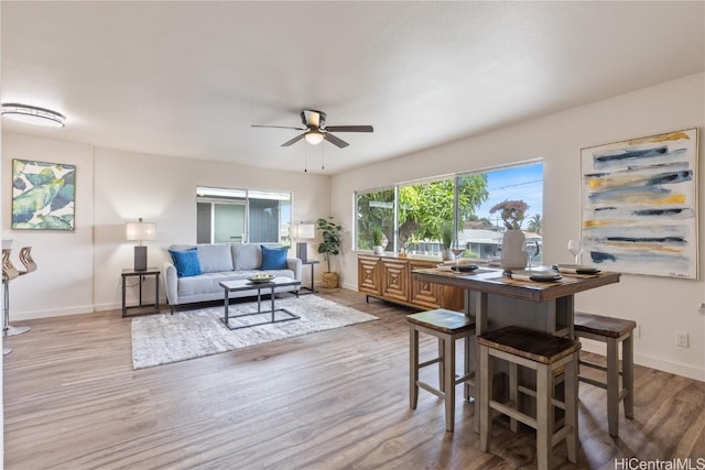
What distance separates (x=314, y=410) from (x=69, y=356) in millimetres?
2617

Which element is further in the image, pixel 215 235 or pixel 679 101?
pixel 215 235

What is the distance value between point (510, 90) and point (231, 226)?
5082 mm

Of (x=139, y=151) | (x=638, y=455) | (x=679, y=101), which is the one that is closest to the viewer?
(x=638, y=455)

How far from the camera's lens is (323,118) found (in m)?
3.56

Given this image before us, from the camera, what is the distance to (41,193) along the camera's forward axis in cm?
467

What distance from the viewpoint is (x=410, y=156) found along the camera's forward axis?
554cm

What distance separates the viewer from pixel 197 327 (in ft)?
13.9

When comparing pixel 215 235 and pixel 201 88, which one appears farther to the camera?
pixel 215 235

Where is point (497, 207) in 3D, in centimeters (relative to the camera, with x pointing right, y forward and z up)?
(184, 438, 35)

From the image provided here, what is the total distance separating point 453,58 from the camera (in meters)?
2.55

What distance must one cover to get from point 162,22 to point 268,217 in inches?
191

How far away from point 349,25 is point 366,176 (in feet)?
14.3

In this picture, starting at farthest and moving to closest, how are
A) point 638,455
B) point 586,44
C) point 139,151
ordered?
point 139,151
point 586,44
point 638,455

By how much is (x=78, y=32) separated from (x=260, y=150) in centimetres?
302

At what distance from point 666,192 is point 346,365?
3.13m

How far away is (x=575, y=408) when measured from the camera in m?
1.84

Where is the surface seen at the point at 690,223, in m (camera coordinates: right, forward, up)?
(2.76, 2.82, 0.09)

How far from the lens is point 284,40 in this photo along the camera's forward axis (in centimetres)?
232

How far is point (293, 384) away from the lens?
2.75 m

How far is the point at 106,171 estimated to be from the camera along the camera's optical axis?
5180 millimetres

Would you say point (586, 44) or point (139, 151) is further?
point (139, 151)

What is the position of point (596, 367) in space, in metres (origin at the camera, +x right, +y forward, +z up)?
(1.63, 2.31, -0.88)
